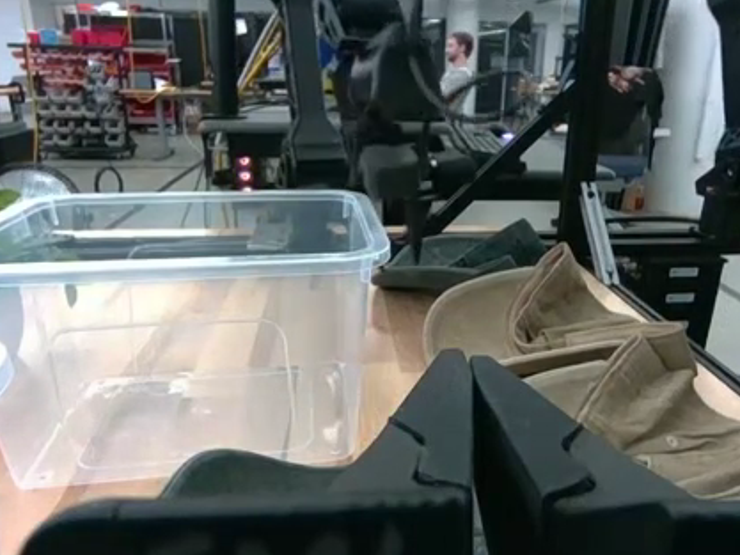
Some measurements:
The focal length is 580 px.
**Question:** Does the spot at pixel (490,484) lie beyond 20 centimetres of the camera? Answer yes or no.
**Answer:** No

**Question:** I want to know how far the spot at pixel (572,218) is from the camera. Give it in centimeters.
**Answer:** 81.1 centimetres

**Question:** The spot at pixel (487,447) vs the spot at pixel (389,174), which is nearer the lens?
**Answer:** The spot at pixel (487,447)

